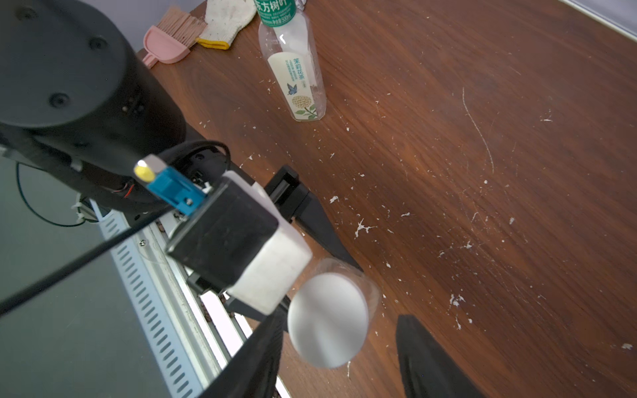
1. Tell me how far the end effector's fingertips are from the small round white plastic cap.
0.5 inches.
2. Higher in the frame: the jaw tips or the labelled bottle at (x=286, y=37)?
The labelled bottle at (x=286, y=37).
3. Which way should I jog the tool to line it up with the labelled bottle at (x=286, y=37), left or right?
Left.
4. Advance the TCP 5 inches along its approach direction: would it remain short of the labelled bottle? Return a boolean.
True
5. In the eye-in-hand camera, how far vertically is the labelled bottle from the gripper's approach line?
5.1 inches up.
